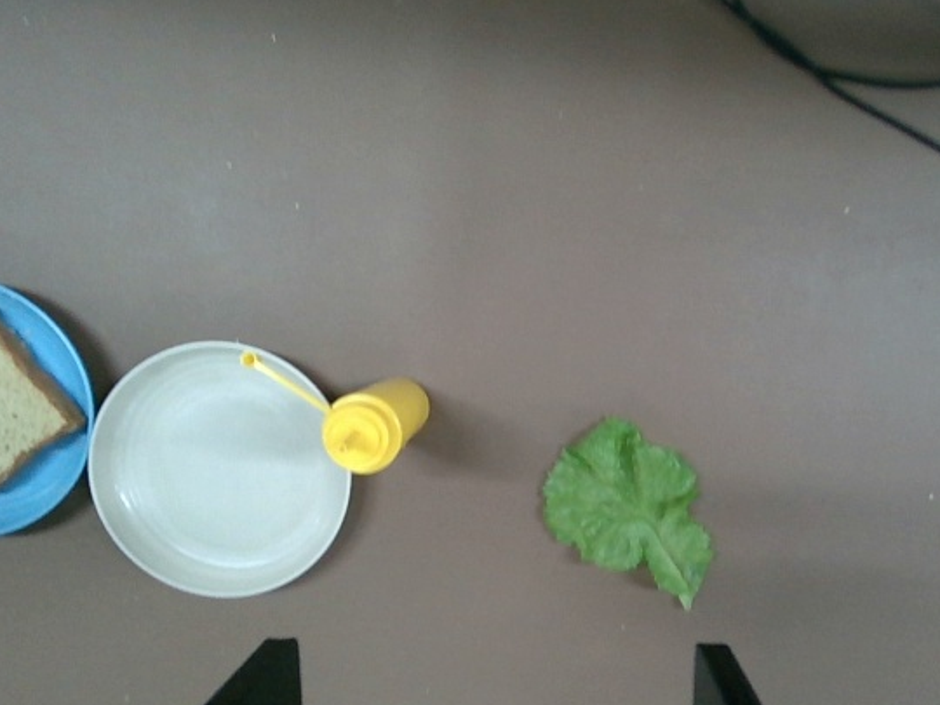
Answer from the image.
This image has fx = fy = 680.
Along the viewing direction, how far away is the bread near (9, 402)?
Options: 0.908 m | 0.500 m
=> 0.500 m
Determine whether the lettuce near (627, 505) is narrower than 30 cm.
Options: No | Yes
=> Yes
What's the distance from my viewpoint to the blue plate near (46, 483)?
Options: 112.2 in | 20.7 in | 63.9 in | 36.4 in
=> 20.7 in
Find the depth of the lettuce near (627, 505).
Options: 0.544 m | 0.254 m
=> 0.544 m
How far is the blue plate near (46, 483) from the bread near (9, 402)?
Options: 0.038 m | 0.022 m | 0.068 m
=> 0.068 m
